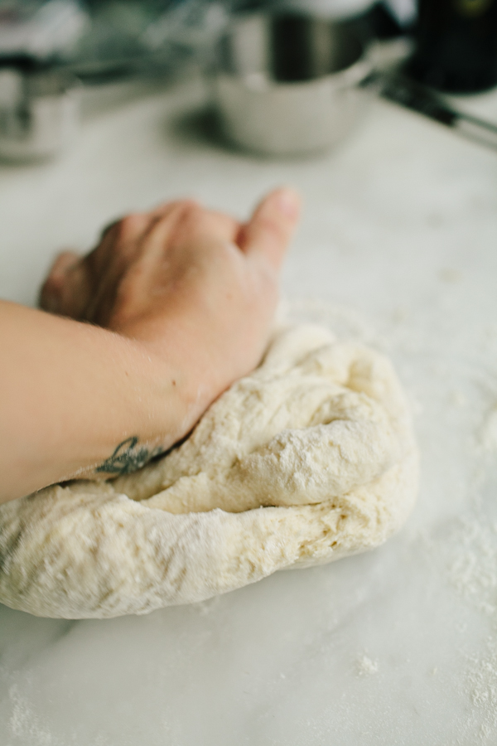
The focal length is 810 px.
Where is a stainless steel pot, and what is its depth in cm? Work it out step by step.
Pixel: (290, 83)
Edges: (214, 88), (369, 73)
Size in pixels = √((369 − 214)² + (88 − 73)²) = 156 px
Real size ≈ 10.5 cm
Distance = focal length × real size / size in pixels = 810 × 10.5 / 156 = 54.5 cm
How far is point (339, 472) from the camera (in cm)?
30.2
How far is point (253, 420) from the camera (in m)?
0.325
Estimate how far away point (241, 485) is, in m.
0.312
